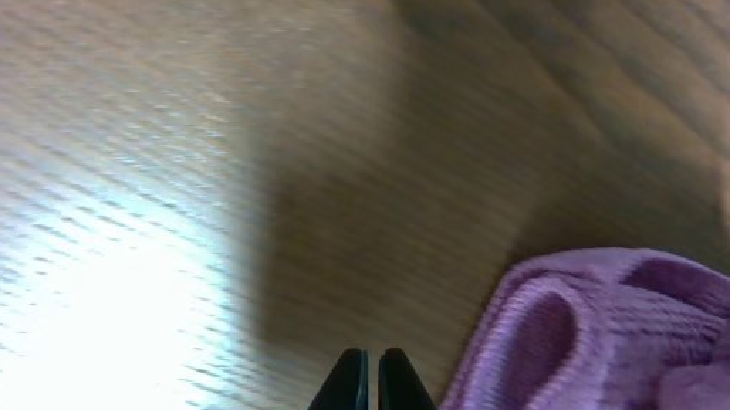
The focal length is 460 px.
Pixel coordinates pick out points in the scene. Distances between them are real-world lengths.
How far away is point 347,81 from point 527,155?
5.8 cm

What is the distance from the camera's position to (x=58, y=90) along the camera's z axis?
0.113 meters

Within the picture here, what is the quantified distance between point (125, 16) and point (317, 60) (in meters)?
0.048

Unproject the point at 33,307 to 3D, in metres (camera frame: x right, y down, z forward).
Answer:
(-0.085, 0.026, 0.117)

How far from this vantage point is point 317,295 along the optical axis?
0.130m

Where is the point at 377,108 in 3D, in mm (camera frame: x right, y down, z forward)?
(3, -27, 128)

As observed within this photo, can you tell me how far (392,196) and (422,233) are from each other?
0.046ft

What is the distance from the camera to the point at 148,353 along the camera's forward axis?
0.124m

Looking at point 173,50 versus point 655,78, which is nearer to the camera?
point 173,50

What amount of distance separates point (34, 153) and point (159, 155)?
0.029 metres

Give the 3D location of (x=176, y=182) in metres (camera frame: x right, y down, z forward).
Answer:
(-0.049, -0.006, 0.120)

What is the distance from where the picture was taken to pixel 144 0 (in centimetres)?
11.4

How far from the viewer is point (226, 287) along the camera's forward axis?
0.125 meters

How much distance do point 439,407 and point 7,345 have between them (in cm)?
11.9

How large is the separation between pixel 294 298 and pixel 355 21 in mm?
78

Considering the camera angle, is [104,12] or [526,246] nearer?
[104,12]

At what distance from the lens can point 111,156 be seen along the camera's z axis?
0.383 feet

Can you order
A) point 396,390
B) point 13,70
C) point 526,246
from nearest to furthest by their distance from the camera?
point 396,390 → point 13,70 → point 526,246

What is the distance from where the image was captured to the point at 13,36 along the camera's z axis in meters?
0.110

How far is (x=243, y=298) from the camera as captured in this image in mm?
127

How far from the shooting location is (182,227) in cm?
12.2

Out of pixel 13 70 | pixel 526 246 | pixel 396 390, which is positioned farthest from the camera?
pixel 526 246

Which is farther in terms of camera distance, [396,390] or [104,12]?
[104,12]
